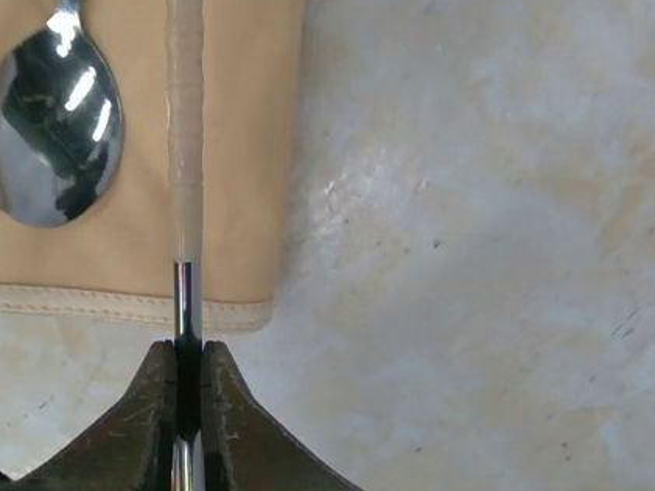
* **the surface at (647, 456) camera range:** 10 inches.
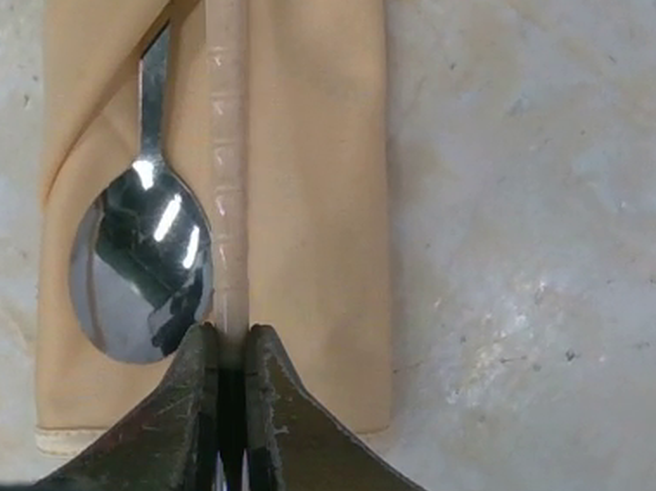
* **the surface at (315, 156) camera range:** 7 inches.
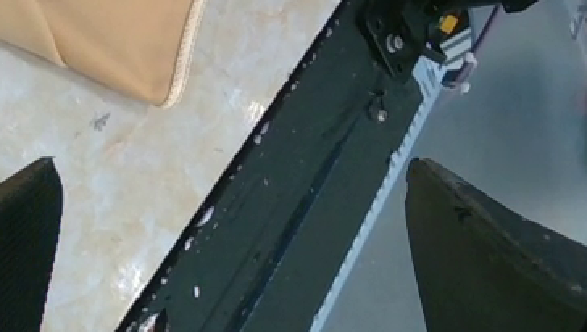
* **the surface at (128, 163) camera range:** 13 inches.
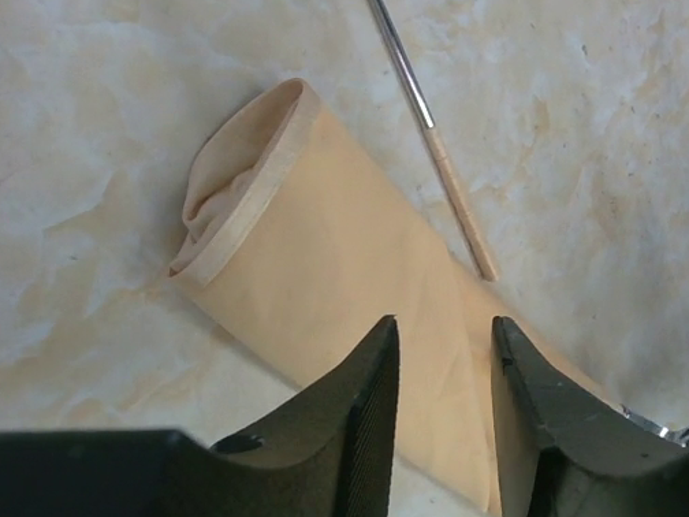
* **the surface at (375, 376) camera range:** 4 inches.
